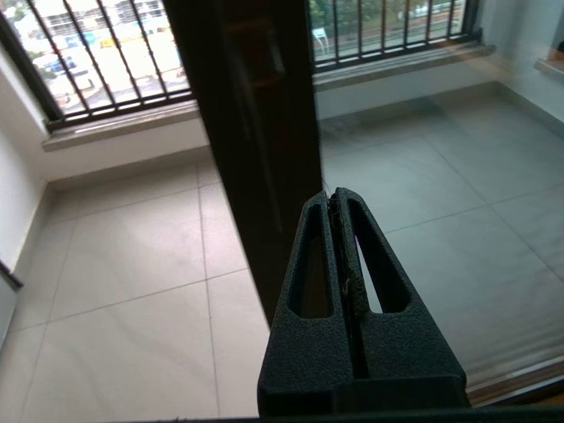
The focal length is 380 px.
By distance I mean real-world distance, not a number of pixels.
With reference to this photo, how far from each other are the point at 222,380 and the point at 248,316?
0.228 metres

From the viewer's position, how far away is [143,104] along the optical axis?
1852 millimetres

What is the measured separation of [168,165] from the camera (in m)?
1.942

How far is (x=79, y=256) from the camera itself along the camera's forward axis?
62.88 inches

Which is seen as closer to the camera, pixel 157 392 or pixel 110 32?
pixel 157 392

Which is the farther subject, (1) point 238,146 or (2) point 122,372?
(2) point 122,372

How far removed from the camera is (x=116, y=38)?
1670 millimetres

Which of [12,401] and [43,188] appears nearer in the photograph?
[12,401]

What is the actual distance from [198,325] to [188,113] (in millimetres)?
959

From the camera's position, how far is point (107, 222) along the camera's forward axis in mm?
1711

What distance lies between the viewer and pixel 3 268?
4.701 ft

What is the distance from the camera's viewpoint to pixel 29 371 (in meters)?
1.281

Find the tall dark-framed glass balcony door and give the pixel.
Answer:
[255, 145]

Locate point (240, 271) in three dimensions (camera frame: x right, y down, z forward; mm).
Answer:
(-160, 232, 1477)

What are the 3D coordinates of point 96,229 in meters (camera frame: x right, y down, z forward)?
(-0.807, 0.078, 1.690)

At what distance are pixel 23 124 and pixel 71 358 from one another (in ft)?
3.415

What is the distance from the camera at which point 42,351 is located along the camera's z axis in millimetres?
1326

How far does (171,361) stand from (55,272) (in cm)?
66.0
